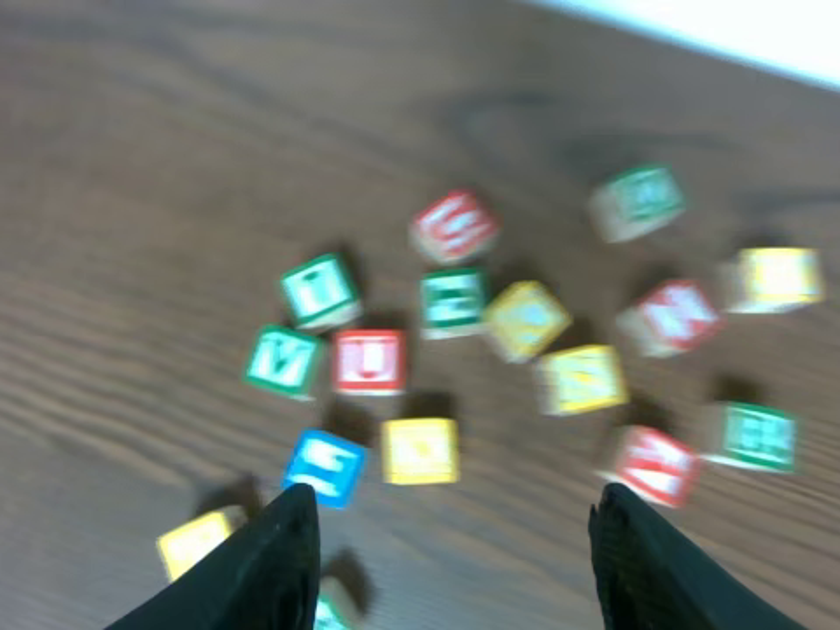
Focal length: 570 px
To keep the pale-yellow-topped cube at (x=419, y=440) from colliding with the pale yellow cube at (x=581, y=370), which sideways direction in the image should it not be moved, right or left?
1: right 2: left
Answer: 1: right
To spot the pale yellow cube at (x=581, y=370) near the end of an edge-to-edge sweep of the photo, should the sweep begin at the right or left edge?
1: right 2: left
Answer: 2: left
